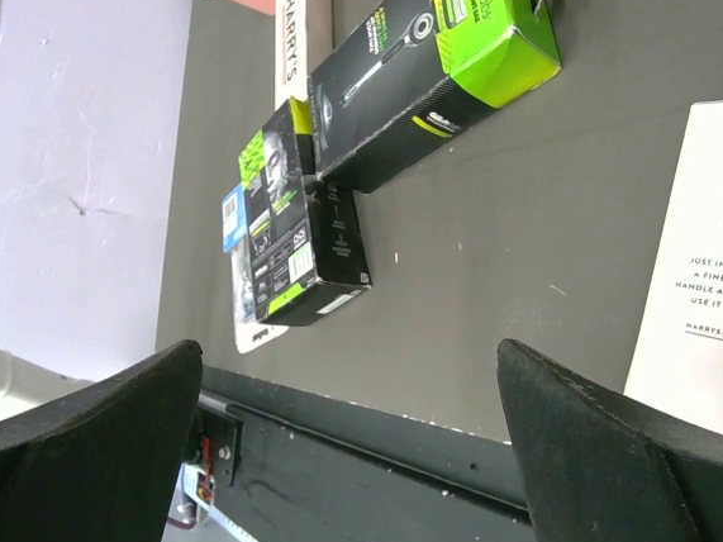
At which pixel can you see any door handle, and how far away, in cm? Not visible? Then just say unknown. unknown
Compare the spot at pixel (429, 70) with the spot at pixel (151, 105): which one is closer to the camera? spot at pixel (429, 70)
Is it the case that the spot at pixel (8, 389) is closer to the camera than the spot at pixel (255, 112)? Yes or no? yes
